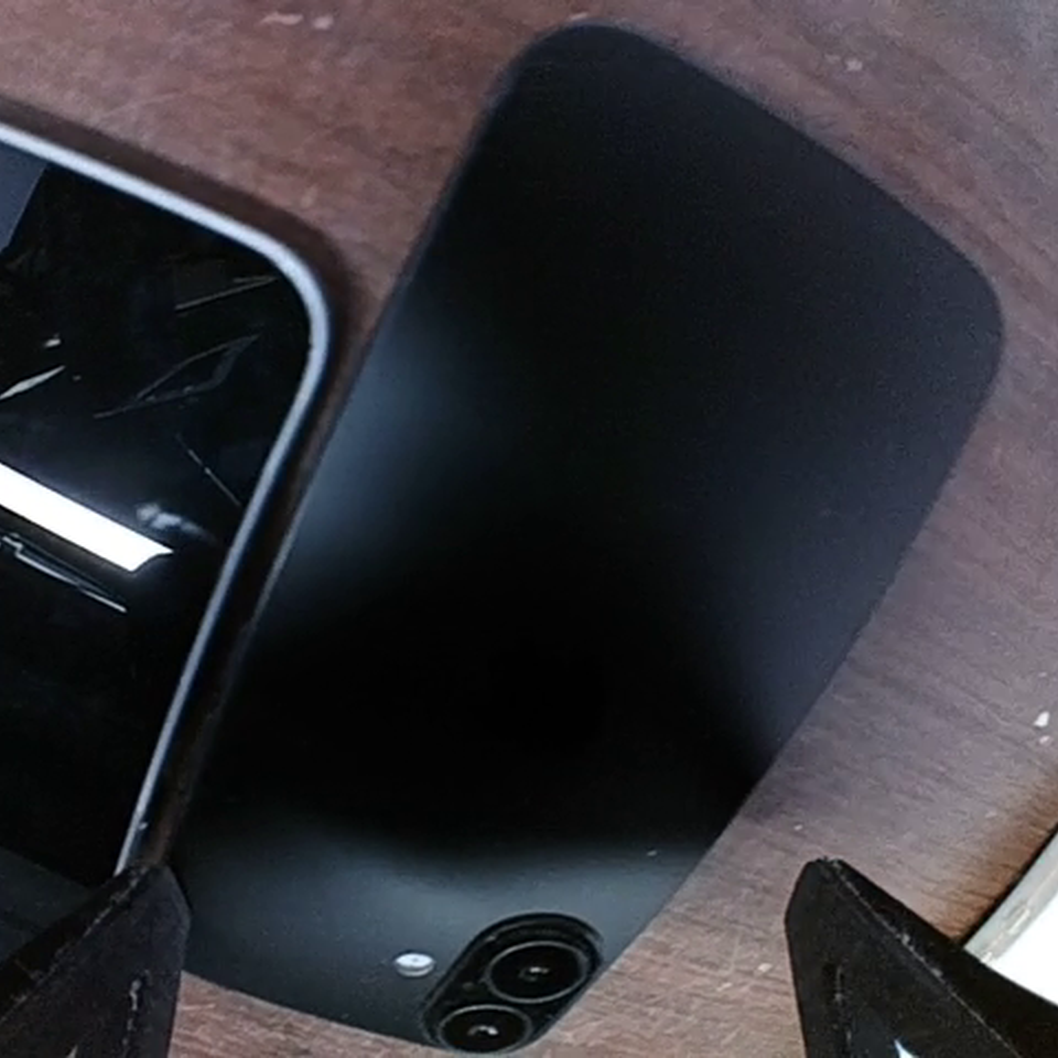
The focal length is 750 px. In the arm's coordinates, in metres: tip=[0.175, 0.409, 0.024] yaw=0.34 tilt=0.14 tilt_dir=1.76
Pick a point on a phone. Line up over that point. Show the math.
Phone: at (655, 419)
Spot straight below the gripper: (484, 885)
Error right in the image: about 0.021 m
Error up in the image: about 0.066 m
Image right, in the arm's axes = (cos(yaw), sin(yaw)) = (cos(0.34), sin(0.34)) = (0.943, 0.333)
Image up, in the arm's axes = (-sin(yaw), cos(yaw)) = (-0.333, 0.943)
Move = error right * image right + error up * image up = 0.021 * (0.943, 0.333) + 0.066 * (-0.333, 0.943) = (-0.002, 0.069) m
Target = tip + move = (0.175, 0.409) + (-0.002, 0.069) = (0.173, 0.478) m
Distance to move = sqrt((-0.002)^2 + 0.069^2) = 0.069 m
Lined up before moving (within 0.02 m)? 0.069 >= 0.02, so no
